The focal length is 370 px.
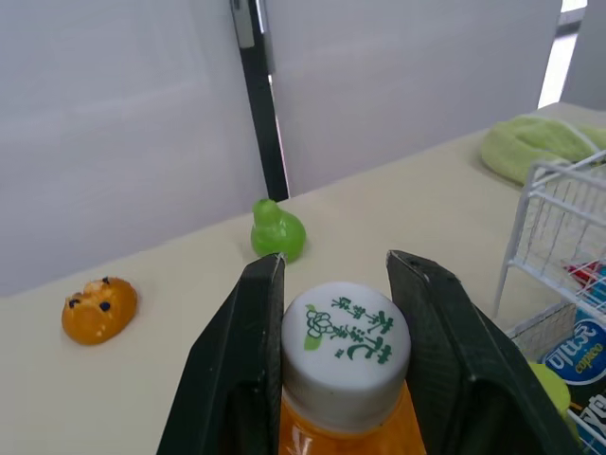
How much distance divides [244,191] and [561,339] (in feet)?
1.955

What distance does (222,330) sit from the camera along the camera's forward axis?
6.7 cm

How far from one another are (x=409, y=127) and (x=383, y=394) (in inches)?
34.35

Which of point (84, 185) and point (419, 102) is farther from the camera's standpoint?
point (419, 102)

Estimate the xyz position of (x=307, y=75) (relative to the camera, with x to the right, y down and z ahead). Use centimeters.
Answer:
(0.5, -29.4, 71.4)

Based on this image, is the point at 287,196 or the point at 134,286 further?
the point at 287,196

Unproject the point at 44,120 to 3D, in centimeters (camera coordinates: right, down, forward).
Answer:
(-38.8, -16.0, 54.6)

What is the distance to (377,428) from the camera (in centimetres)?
7.9

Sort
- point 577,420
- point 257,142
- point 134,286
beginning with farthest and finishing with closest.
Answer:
point 257,142, point 134,286, point 577,420

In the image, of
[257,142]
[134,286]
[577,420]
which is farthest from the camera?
[257,142]

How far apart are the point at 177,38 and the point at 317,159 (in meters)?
0.360

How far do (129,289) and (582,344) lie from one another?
458 millimetres

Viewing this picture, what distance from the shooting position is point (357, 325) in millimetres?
80

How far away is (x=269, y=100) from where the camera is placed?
2.254 ft

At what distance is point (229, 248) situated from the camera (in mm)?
563

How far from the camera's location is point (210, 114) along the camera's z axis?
2.166ft

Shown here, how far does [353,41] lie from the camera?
2.350 ft

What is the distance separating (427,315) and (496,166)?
609 mm

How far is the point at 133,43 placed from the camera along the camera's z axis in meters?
0.559

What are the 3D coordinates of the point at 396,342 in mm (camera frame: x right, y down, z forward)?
(19, 24, 78)

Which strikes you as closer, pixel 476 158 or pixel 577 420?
pixel 577 420

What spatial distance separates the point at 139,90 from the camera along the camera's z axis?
1.938 feet

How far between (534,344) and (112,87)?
25.18 inches
